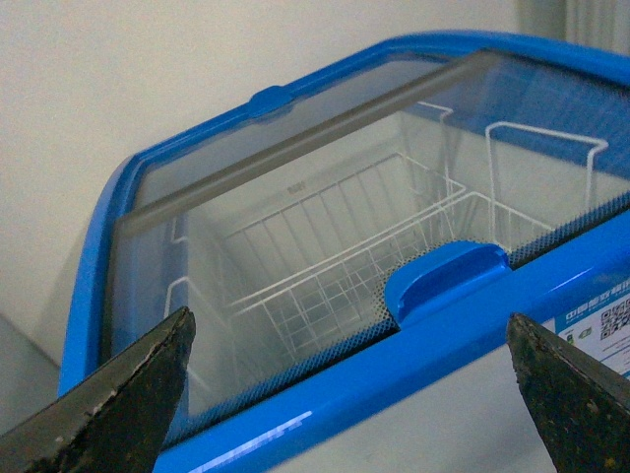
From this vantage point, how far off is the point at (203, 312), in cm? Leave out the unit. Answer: 42.7
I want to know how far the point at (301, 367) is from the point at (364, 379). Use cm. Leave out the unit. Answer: 3.9
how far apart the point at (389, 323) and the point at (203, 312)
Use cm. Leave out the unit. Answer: 25.7
